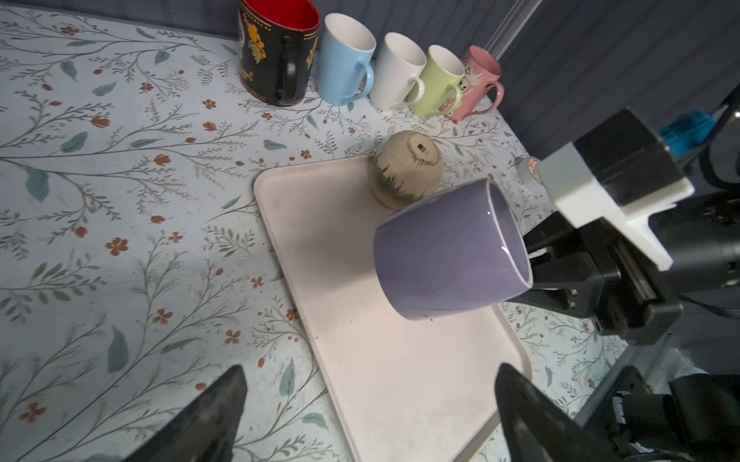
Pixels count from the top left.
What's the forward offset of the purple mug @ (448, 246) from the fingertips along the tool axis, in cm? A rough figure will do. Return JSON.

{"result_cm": 7}

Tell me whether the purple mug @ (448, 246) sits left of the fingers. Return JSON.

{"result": false}

